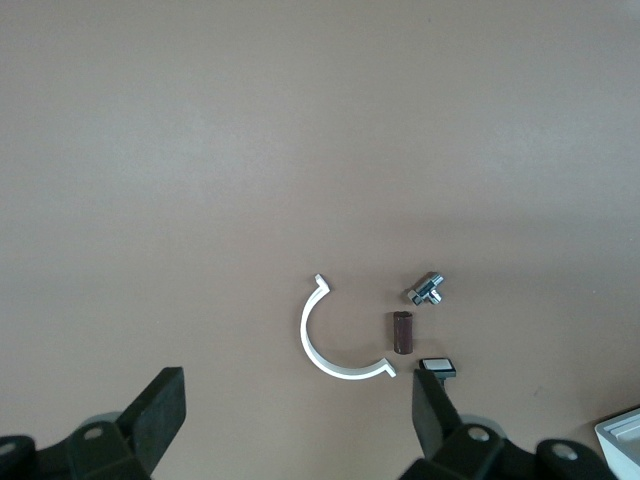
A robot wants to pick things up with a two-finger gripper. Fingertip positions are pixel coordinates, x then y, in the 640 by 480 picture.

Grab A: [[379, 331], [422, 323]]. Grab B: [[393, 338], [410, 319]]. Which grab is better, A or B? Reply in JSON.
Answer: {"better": "A", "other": "too_narrow"}

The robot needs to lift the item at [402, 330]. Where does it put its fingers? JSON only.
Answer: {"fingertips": [[387, 330], [416, 330]]}

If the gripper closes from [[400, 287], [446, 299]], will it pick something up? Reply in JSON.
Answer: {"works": true}

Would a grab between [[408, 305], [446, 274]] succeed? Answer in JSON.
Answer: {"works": true}

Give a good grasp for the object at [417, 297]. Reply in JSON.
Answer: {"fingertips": [[417, 276], [439, 305]]}

